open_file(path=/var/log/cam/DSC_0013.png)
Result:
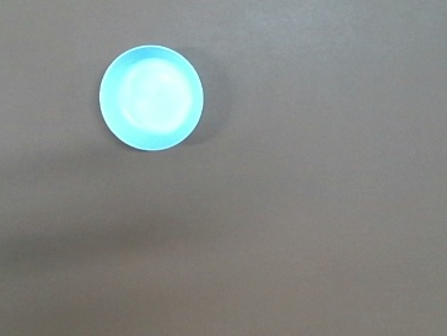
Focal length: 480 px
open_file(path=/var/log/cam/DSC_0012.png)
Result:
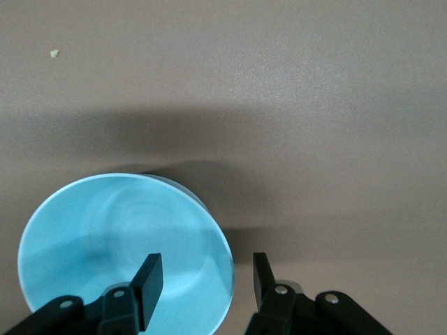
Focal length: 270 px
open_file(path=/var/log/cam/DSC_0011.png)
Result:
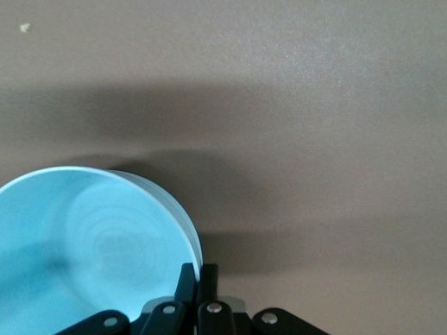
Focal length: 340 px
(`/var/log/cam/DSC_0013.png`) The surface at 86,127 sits 59.6 centimeters from the camera.
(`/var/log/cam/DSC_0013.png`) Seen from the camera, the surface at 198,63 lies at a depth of 58.4 centimeters.
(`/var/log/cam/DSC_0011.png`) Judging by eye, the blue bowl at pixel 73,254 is 19.0 centimeters from the camera.
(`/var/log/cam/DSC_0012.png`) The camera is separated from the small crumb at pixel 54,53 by 16.8 centimeters.
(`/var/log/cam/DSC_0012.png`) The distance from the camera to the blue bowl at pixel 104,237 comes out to 19.3 centimeters.
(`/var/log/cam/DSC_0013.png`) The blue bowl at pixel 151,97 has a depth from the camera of 58.3 centimeters.
